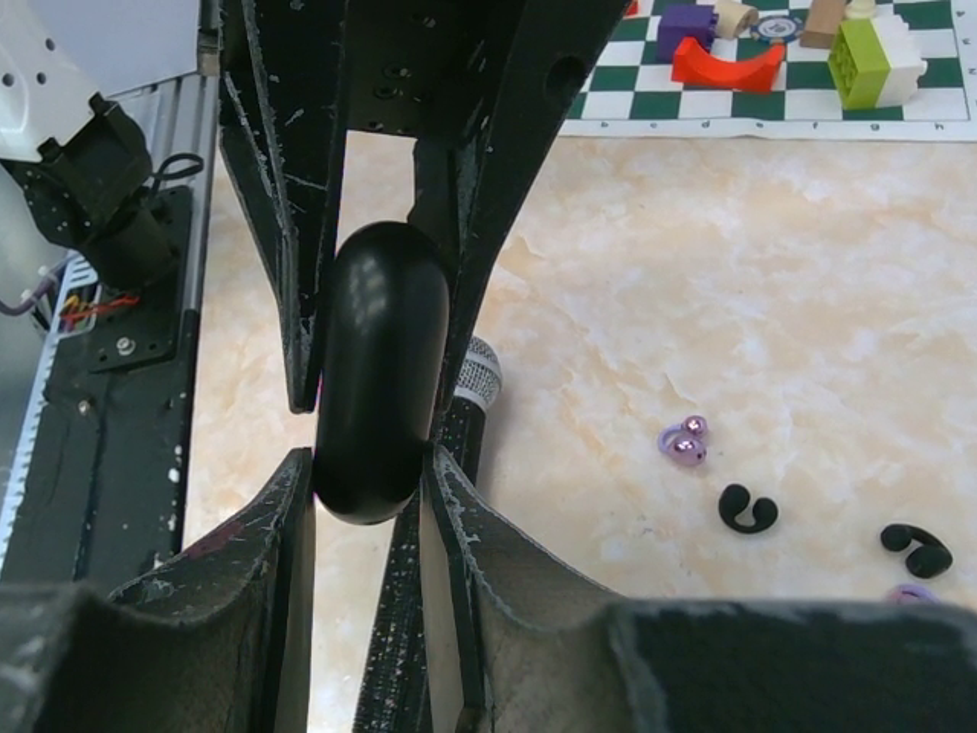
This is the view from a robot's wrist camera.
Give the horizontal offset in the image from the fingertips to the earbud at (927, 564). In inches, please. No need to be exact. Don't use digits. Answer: right: ten inches
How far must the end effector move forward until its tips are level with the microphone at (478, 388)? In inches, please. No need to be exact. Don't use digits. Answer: six inches
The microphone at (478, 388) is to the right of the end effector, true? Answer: yep
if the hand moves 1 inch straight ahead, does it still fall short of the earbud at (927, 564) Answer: yep
